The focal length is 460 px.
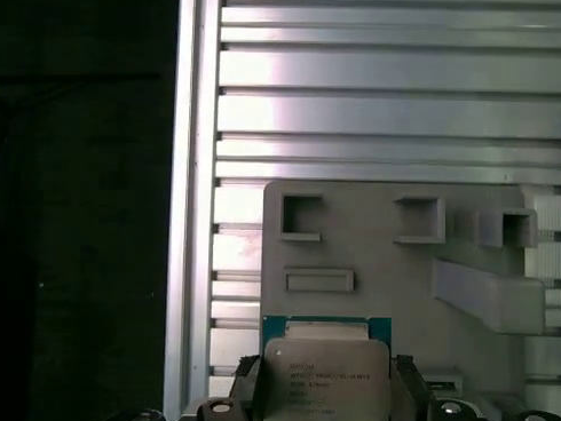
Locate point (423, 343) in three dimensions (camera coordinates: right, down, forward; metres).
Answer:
(0.117, 0.109, 0.370)

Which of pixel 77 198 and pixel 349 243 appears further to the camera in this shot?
pixel 77 198

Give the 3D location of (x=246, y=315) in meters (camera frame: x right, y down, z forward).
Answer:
(-0.028, 0.088, 0.385)

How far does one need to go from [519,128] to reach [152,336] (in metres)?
1.080

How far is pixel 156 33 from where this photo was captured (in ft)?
4.014

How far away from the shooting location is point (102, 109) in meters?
1.234

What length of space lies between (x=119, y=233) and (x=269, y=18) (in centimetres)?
96.6

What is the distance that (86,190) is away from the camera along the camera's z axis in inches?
48.76

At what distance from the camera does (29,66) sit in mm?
1249

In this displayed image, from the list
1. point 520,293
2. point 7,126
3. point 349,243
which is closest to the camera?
point 520,293

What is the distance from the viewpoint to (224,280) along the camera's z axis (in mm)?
389

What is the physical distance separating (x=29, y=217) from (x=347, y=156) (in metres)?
1.139

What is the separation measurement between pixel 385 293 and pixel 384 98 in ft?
0.541

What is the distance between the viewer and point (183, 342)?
388 millimetres

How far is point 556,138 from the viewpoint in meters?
0.374

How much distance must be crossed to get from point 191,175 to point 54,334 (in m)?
1.058

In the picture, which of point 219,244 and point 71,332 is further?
point 71,332

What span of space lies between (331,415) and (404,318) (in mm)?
234

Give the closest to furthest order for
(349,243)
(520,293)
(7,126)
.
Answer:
(520,293) → (349,243) → (7,126)

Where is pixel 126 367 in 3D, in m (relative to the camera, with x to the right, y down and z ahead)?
(-0.405, 0.415, 1.221)

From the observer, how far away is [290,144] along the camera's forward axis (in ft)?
1.275

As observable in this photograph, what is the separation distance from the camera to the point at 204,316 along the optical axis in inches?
15.25

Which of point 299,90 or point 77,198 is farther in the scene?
point 77,198
